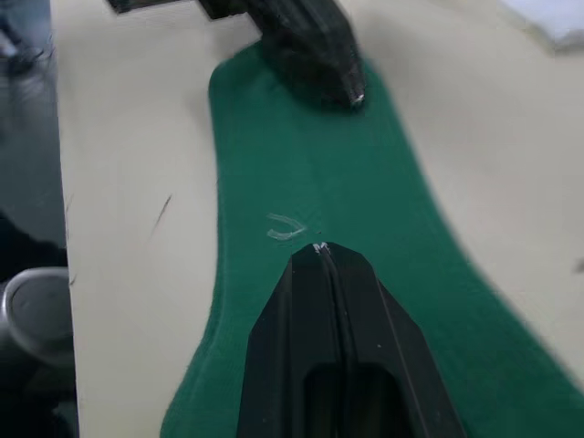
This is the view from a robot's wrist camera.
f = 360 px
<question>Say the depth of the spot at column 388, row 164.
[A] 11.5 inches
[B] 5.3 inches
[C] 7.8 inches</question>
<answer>B</answer>
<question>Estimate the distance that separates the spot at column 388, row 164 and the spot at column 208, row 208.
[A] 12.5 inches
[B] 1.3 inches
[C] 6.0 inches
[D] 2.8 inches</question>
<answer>D</answer>
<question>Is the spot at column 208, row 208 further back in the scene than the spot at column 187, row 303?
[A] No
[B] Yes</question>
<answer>B</answer>
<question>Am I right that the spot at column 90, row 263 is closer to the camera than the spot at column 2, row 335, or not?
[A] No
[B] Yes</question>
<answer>B</answer>
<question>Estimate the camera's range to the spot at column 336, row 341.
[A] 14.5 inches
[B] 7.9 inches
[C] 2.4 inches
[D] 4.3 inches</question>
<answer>C</answer>
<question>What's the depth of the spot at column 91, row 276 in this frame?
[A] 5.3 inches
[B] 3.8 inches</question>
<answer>A</answer>
